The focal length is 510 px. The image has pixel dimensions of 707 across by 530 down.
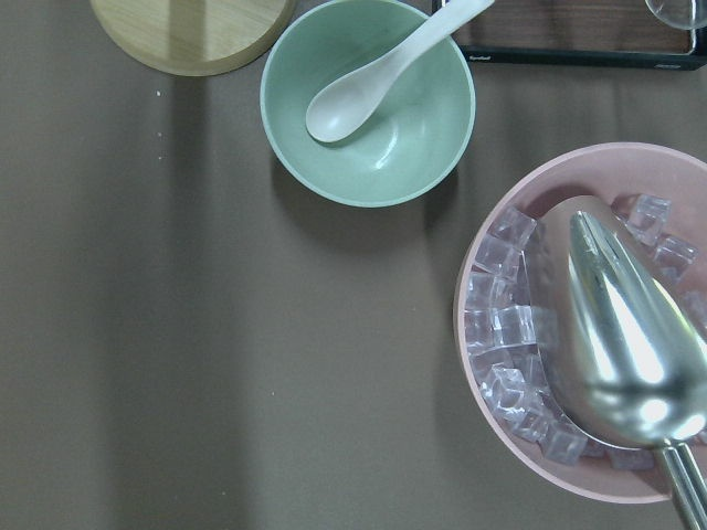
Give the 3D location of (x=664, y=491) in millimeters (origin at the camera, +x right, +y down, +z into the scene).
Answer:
(170, 125, 278)

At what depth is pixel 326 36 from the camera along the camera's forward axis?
0.337 metres

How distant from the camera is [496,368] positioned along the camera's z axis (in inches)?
12.15

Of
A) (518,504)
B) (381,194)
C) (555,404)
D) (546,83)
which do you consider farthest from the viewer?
(546,83)

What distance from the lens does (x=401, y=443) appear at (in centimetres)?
35.9

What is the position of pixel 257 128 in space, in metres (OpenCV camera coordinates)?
(-0.070, -0.097, 0.367)

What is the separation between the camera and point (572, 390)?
0.294m

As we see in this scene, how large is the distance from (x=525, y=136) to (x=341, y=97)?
0.461ft

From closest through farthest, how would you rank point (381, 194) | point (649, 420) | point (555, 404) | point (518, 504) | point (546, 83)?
point (649, 420), point (555, 404), point (381, 194), point (518, 504), point (546, 83)

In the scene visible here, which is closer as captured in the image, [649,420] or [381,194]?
[649,420]

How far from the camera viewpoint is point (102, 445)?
0.344m

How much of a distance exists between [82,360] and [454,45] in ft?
1.061

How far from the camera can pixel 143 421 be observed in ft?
1.139

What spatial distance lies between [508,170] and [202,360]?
260 mm

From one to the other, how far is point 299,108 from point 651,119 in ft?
0.880

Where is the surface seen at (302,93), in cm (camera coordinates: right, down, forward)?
(-3.6, -11.7, 35.1)

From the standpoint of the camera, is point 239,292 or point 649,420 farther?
point 239,292

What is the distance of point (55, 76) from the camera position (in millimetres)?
359

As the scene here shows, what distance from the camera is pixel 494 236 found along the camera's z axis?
0.311 m

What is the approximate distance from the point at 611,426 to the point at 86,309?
33.7 cm

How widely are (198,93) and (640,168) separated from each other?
29.8 centimetres

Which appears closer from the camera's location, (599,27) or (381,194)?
(381,194)

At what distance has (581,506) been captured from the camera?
0.366 metres
